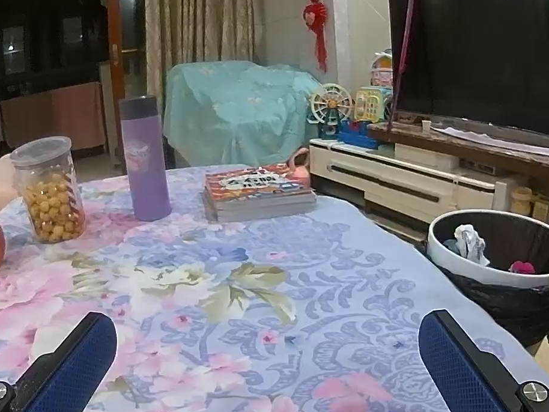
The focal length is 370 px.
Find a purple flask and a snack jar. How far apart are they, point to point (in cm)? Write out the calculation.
Purple flask: at (144, 158), depth ≈ 54.3 cm
Snack jar: at (51, 191), depth ≈ 48.6 cm
Gap across the image ≈ 14.2 cm
Depth gap = 54.3 - 48.6 = 5.7 cm
Straight-line distance = sqrt(gap across the image^2 + depth gap^2) = sqrt(14.2^2 + 5.7^2) = 15.3 cm
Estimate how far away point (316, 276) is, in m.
0.387
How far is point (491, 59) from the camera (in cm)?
123.9
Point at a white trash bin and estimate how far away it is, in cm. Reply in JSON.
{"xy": [501, 248], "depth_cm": 45.9}
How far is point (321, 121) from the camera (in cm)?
210.8
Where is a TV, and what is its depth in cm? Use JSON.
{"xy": [513, 56], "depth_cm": 114.3}
